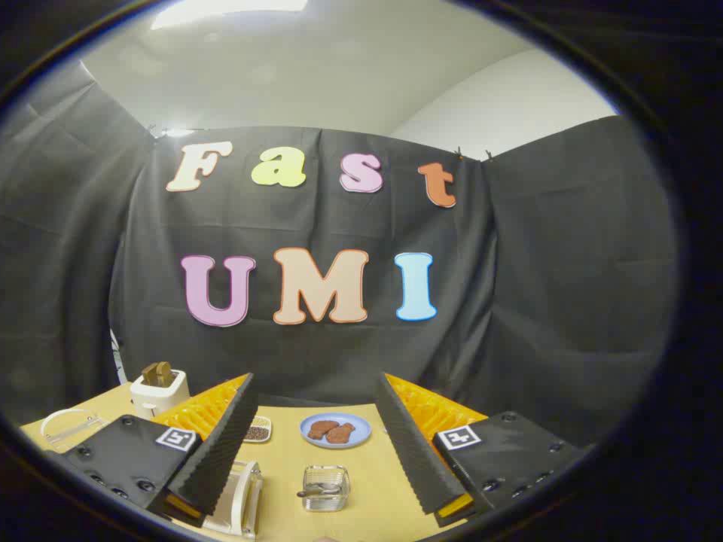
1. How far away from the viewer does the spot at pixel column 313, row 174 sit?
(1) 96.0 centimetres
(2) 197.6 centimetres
1
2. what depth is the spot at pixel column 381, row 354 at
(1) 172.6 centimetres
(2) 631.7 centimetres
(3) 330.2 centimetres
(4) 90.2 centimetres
4
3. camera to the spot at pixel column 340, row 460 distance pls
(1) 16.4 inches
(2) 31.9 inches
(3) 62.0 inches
1
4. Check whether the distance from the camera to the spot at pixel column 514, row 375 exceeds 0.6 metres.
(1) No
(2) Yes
2
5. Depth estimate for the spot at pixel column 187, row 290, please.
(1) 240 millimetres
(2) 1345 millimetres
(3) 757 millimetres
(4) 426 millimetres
3
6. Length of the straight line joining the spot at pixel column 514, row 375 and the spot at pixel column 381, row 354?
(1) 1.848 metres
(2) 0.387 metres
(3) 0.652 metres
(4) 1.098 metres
3
